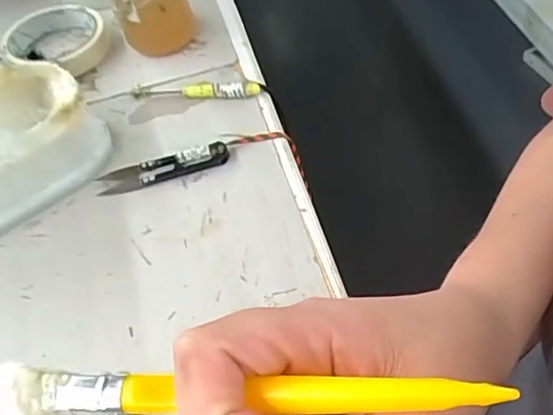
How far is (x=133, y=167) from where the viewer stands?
1.575ft

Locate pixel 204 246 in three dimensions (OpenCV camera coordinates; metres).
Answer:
(-0.050, 0.030, 0.423)

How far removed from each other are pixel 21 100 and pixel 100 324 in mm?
196

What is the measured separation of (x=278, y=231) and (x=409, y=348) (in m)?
0.25

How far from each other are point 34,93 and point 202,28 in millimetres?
166

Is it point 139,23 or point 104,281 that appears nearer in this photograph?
point 104,281

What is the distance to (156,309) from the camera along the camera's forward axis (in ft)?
1.30

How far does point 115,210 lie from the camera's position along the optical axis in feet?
1.51

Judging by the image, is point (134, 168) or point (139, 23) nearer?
point (134, 168)

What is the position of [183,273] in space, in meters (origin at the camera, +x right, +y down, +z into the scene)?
(-0.063, 0.049, 0.411)

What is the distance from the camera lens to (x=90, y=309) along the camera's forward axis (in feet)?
1.33

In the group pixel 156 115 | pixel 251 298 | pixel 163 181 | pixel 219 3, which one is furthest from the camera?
pixel 219 3

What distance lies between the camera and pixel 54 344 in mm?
392

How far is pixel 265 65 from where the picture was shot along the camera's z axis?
1.95 metres

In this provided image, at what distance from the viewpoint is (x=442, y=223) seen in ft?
6.81

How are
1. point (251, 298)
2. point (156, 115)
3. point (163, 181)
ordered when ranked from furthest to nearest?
point (156, 115) > point (163, 181) > point (251, 298)

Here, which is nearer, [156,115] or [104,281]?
[104,281]

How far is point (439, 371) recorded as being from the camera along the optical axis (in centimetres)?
17.2

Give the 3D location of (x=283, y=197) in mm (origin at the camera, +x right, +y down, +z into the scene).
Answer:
(7, -5, 440)

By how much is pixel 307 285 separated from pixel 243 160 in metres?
0.13

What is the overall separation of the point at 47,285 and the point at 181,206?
4.27 inches

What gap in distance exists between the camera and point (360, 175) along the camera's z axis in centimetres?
212.2

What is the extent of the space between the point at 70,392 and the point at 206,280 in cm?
23.7
